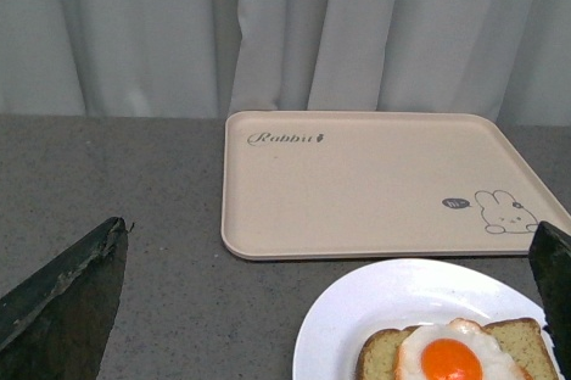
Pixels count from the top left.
how far left or right do the fingers have to go to be in line with the egg slice seen at (454, 375)
Report lengths in m. No need to be exact. Format: JSON Count right as positive.
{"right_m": 0.10}

Find the depth of the egg slice seen at (454, 375). Report lengths in m. No need to be exact. Format: JSON
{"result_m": 0.32}

What is the plate seen at (403, 291)'s position relative to the fingertips, in the tool frame in m? No need to be exact. Format: JSON Use signs: + is right and down and forward.
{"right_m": 0.10, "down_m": 0.25, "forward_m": 0.22}

